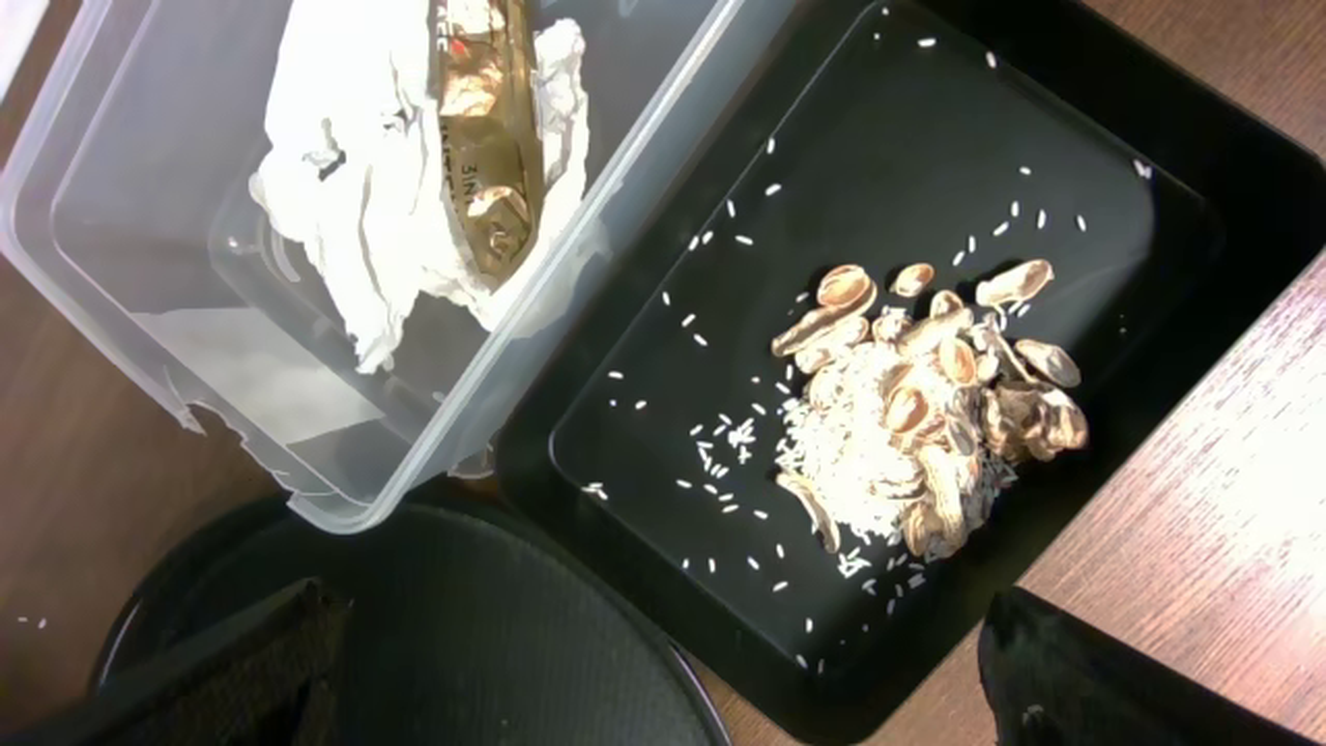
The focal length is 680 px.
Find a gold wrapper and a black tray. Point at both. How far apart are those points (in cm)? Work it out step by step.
Gold wrapper: pixel (485, 38), depth ≈ 27.4 cm
Black tray: pixel (908, 131), depth ≈ 27.1 cm
Offset in the image plane ≈ 17.6 cm
Depth offset = 27.4 - 27.1 = 0.3 cm
Distance = sqrt(offset in the image plane^2 + depth offset^2) = sqrt(17.6^2 + 0.3^2) = 17.6 cm
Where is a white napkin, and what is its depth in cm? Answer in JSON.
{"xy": [347, 189], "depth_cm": 29.3}
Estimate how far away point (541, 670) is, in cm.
31.9
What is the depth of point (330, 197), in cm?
29.5
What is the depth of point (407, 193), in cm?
28.8
